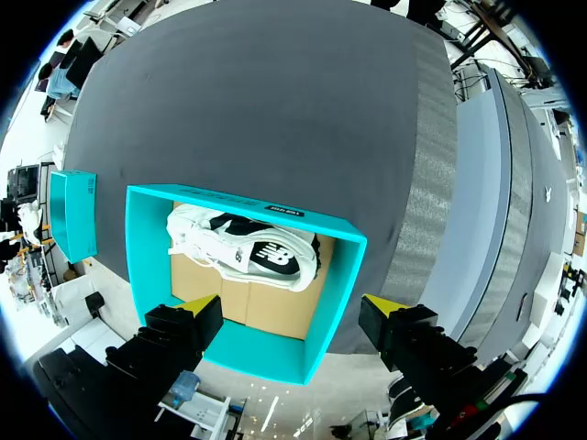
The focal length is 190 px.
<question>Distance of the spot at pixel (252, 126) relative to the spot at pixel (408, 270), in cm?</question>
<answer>A straight line from the spot at pixel (408, 270) to the spot at pixel (252, 126) would be 44.0 cm long.</answer>
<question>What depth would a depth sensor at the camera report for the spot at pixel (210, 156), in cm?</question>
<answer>Relative to the camera, the spot at pixel (210, 156) sits at a depth of 35.0 cm.</answer>
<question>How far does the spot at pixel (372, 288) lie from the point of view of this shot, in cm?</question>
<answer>The depth of the spot at pixel (372, 288) is 36.8 cm.</answer>
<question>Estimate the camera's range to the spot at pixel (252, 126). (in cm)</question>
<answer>Looking through the camera, the spot at pixel (252, 126) is about 33.4 cm away.</answer>
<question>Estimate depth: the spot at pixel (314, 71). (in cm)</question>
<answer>The distance between the lens and the spot at pixel (314, 71) is 30.3 cm.</answer>
